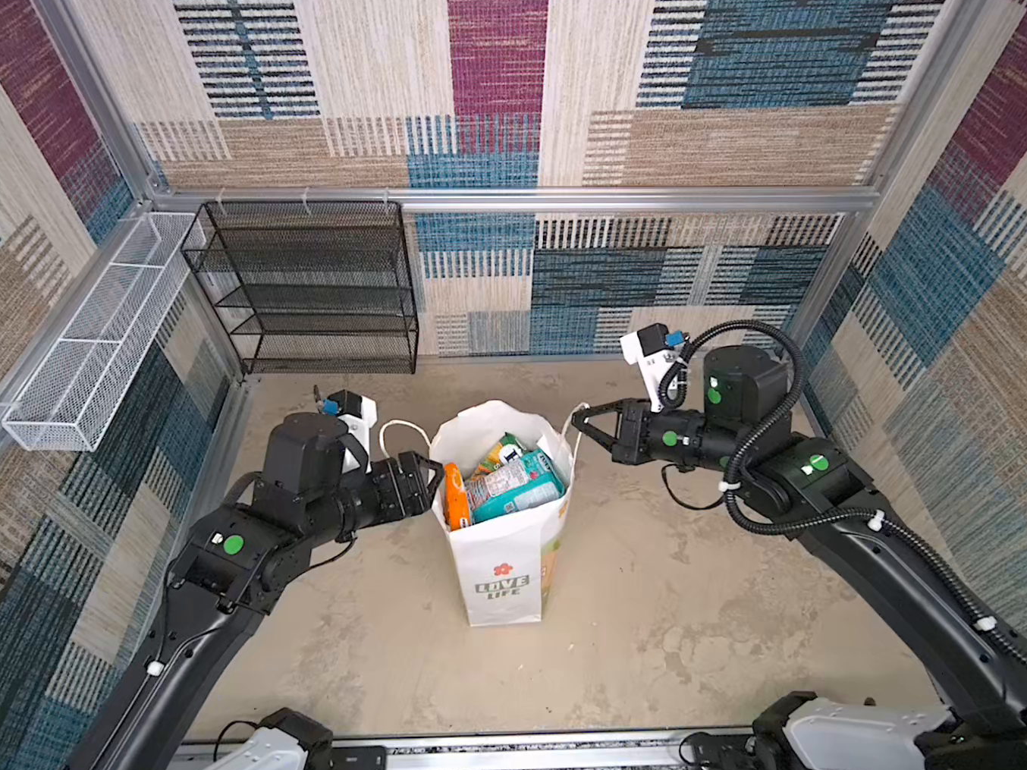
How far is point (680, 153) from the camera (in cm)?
94.4
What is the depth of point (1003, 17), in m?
0.751
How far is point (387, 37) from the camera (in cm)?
79.1
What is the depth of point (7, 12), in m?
0.687
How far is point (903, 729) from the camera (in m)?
0.508
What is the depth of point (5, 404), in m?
0.646
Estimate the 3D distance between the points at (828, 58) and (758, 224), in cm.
27.9
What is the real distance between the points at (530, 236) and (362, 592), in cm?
69.0
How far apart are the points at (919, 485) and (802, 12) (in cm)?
72.0
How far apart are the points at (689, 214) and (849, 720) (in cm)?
81.9
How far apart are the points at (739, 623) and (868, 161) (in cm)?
78.7
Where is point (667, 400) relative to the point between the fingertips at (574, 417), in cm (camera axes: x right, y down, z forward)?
8.5, -1.8, -8.2
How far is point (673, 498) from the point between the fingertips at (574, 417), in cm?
14.5
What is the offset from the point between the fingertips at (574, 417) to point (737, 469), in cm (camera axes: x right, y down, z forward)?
12.2, 4.5, -16.7
